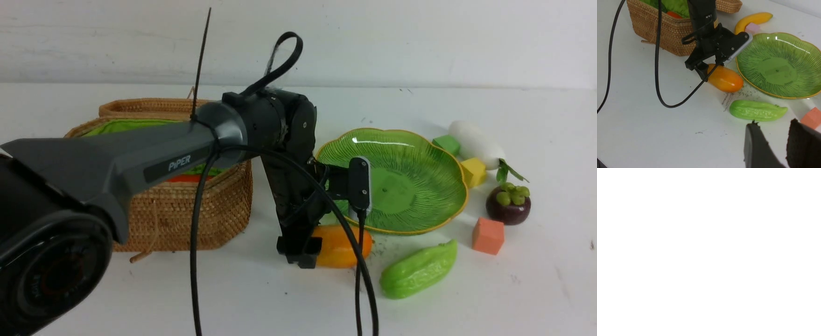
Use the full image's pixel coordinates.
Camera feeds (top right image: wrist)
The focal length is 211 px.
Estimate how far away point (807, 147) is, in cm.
9.9
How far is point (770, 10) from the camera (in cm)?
80.1
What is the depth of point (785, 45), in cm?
64.4
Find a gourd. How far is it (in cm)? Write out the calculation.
Location: (756, 110)
Edges: (729, 107), (784, 115)
Apparent span = √((784 − 729)² + (115 − 107)²) = 56 px
Real span ≈ 12.4 cm
Depth = focal length × real span / apparent span = 211 × 12.4 / 56 = 46.7 cm
